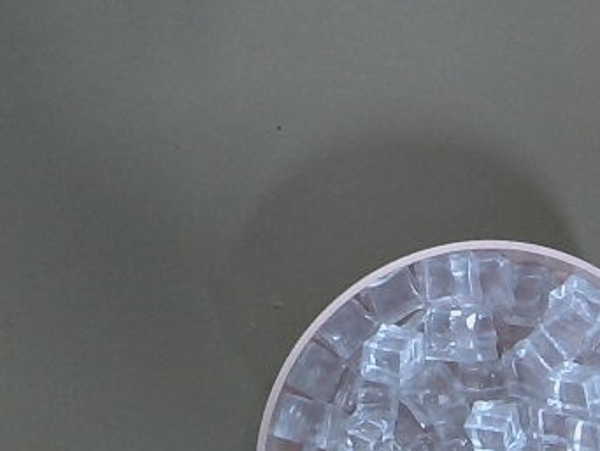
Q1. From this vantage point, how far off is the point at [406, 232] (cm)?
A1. 43.3

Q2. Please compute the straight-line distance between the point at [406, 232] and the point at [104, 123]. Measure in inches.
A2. 6.6

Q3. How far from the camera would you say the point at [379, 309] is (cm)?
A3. 36.0

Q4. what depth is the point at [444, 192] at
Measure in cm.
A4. 43.1

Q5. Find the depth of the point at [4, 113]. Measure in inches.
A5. 16.6

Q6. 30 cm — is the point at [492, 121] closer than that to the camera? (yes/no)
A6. no

